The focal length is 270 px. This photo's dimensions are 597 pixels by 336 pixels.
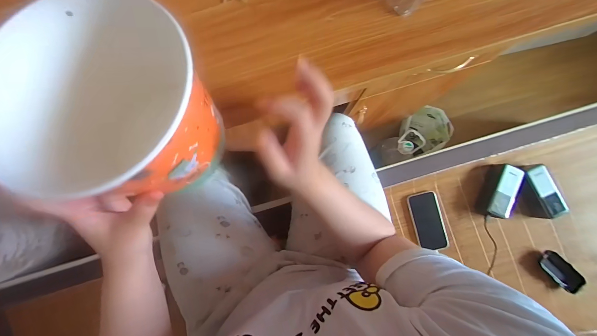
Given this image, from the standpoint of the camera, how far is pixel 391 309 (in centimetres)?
29.3

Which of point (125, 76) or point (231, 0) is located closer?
point (125, 76)

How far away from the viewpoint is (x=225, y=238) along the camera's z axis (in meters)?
0.549

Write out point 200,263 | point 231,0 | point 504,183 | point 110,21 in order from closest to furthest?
point 110,21 → point 231,0 → point 200,263 → point 504,183

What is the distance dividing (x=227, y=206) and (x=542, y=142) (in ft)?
2.562

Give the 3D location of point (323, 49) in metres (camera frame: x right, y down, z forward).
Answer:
(0.034, -0.159, 0.365)

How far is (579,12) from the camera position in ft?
1.242

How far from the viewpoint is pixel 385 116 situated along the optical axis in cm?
81.4

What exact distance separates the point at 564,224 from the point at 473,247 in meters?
0.213

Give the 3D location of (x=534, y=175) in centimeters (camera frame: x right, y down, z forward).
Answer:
(57.3, 1.8, 65.8)

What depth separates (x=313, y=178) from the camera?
0.338 metres

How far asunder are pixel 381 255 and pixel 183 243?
0.371m

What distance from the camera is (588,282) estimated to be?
61.4cm

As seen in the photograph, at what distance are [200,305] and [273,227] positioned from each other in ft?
0.770

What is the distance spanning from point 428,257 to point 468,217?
421 mm

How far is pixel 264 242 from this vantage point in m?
0.592

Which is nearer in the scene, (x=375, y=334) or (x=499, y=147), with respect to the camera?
(x=375, y=334)

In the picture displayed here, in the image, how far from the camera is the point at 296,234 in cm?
60.1

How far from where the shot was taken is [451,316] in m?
0.248

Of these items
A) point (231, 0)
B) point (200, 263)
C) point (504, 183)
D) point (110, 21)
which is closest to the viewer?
point (110, 21)

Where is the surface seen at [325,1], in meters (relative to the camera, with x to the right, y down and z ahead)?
(0.037, -0.226, 0.371)

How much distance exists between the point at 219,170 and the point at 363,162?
0.336 metres

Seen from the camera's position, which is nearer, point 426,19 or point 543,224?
point 426,19
